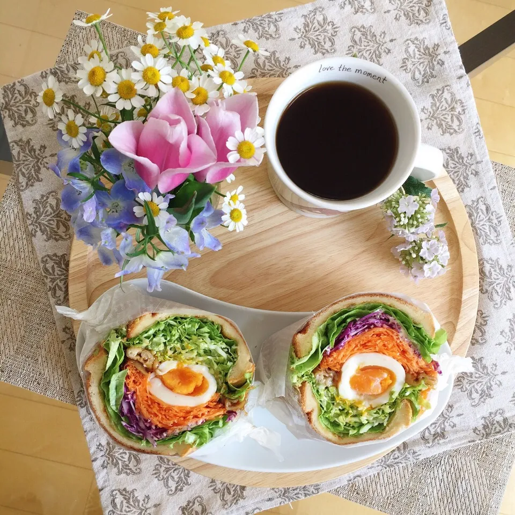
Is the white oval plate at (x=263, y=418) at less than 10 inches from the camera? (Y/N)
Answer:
N
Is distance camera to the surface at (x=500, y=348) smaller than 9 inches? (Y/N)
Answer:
N
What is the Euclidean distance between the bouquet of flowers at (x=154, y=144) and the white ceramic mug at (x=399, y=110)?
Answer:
6.7 inches
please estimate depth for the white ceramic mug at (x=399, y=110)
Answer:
17.9 inches
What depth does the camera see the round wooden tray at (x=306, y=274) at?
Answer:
20.1 inches
